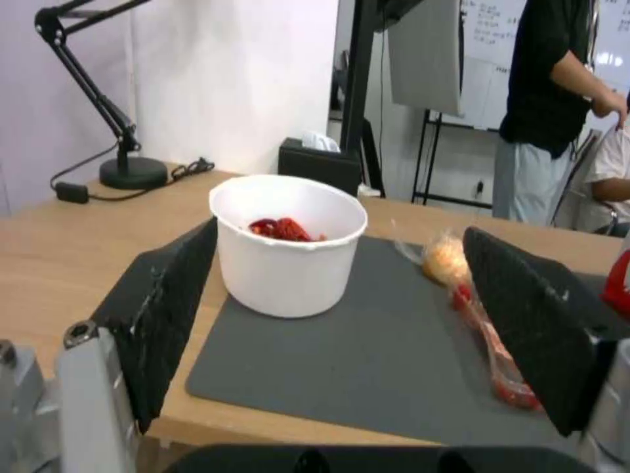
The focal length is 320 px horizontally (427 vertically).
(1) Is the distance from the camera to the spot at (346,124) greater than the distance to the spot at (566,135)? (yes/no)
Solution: No
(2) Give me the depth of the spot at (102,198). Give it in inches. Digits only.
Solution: 25.2
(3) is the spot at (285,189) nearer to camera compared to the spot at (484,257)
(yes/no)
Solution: No
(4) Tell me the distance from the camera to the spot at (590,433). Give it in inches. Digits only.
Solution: 2.9
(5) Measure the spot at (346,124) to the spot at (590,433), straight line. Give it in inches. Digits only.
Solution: 39.6
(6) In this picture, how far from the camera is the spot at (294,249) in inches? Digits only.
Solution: 14.7
